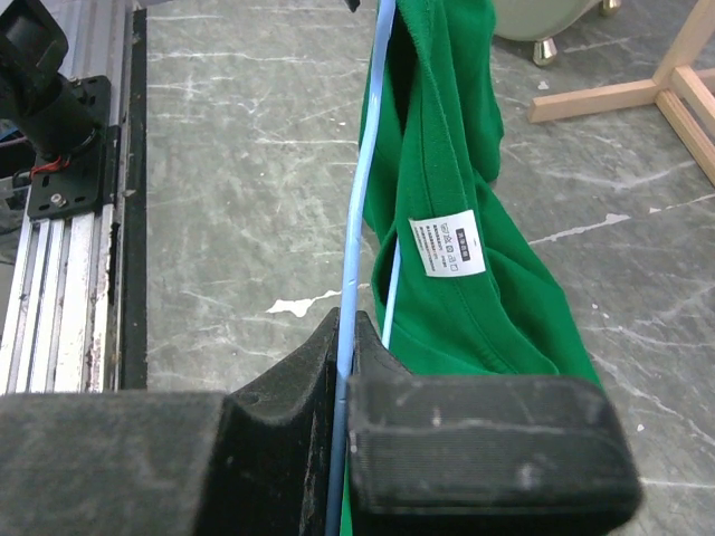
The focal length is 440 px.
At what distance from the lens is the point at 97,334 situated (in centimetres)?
36.9

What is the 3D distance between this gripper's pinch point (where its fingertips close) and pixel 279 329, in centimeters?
22.3

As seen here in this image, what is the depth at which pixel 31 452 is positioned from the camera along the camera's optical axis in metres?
0.032

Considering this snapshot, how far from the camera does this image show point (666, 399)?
31.3 centimetres

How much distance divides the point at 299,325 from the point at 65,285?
0.223 m

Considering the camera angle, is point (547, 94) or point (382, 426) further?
point (547, 94)

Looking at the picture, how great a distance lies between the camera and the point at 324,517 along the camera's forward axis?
79mm

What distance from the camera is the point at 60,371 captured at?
354mm

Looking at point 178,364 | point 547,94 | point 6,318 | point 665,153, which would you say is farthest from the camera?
point 547,94

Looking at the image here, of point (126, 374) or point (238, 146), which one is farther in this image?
point (238, 146)

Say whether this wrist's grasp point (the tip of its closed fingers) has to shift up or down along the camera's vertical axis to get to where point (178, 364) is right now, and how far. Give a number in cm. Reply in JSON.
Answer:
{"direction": "down", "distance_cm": 6.3}

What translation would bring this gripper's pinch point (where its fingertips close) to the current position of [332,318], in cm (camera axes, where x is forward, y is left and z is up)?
(-1.1, 0.7, 0.0)

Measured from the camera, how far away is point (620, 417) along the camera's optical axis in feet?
1.014

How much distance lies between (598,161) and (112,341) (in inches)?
18.62

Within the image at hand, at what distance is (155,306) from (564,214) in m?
0.369

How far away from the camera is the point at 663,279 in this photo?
14.05 inches

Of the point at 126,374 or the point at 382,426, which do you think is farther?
the point at 126,374

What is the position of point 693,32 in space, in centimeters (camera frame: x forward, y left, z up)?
(38.5, -29.0, 20.5)

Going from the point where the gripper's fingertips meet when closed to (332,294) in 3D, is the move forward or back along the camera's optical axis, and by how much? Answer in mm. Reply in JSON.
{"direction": "forward", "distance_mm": 222}

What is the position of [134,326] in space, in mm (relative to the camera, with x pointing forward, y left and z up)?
(375, 199, -53)

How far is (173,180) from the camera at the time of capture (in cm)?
44.6

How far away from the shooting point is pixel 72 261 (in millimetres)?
406

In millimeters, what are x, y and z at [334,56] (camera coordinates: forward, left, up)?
(522, 37, 249)

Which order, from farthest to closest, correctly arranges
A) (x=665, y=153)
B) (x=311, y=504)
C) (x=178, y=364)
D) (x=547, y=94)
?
(x=547, y=94) → (x=665, y=153) → (x=178, y=364) → (x=311, y=504)

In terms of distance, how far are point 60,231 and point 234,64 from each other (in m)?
0.274

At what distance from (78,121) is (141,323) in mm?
230

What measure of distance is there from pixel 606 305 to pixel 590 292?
0.015 metres
